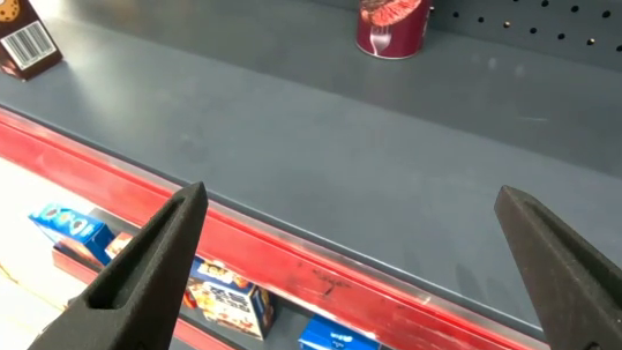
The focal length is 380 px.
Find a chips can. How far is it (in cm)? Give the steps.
Location: (392, 27)
Edge pixels: (357, 29), (426, 29)
Span in the image = 426 - 357 = 69 px
Real span ≈ 6.5 cm
Distance from the camera = focal length · real span / span in the image = 380 · 6.5 / 69 = 35.8 cm
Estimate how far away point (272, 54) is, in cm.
36.3
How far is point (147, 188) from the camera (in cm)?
26.0
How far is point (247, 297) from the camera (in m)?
0.45
